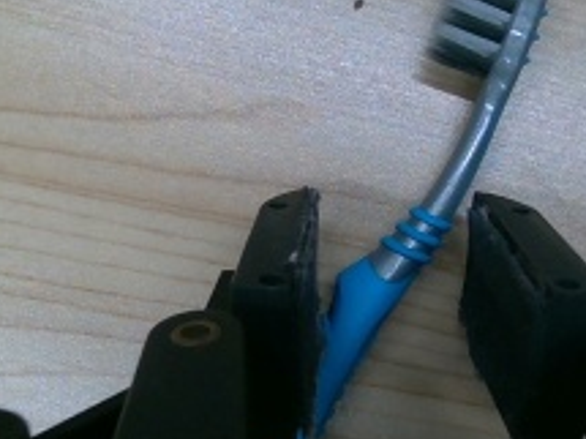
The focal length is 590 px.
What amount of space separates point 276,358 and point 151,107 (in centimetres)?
6.2

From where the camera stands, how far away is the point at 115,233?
0.377 ft

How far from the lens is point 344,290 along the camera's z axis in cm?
10.1

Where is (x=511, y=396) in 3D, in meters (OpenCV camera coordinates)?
(0.029, 0.024, 0.077)

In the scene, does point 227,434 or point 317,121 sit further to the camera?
point 317,121

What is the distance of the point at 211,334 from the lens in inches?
2.81

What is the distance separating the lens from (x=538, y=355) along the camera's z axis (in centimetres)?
7.0

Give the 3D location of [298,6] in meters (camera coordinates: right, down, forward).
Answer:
(0.001, -0.041, 0.116)

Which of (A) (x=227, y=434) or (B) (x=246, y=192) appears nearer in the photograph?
(A) (x=227, y=434)

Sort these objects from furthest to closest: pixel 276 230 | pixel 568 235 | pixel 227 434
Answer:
pixel 568 235 → pixel 276 230 → pixel 227 434

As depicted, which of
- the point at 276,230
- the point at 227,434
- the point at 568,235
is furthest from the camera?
the point at 568,235

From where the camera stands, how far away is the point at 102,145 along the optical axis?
117 millimetres

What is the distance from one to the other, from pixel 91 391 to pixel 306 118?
0.213ft

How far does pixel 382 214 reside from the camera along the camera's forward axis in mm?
111

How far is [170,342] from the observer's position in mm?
70

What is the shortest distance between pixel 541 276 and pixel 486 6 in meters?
0.056

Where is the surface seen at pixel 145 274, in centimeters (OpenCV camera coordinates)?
(-2.7, 1.0, 11.4)

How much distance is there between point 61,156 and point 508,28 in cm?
8.7

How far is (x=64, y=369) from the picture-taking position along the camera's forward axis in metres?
0.114

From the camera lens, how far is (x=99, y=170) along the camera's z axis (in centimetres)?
11.6

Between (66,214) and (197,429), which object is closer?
(197,429)

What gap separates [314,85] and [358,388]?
58mm

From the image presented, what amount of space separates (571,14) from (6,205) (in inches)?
4.52
